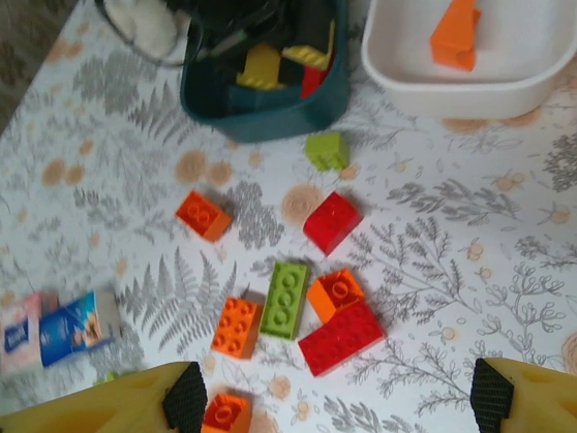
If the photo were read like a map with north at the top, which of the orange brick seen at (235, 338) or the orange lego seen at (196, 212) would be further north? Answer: the orange lego
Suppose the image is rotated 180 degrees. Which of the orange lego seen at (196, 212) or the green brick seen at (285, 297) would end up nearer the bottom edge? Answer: the orange lego
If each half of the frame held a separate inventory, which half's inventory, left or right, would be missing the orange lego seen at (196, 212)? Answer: right
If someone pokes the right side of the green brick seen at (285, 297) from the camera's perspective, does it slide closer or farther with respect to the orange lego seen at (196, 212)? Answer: closer
